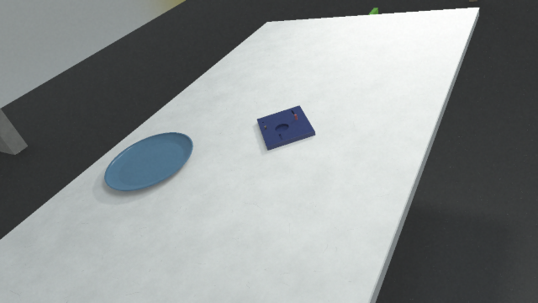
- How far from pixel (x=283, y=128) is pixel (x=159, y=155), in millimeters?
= 327
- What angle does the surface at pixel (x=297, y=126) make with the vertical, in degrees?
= 90
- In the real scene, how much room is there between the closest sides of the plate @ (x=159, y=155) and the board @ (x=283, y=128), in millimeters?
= 171
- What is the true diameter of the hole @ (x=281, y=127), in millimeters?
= 35
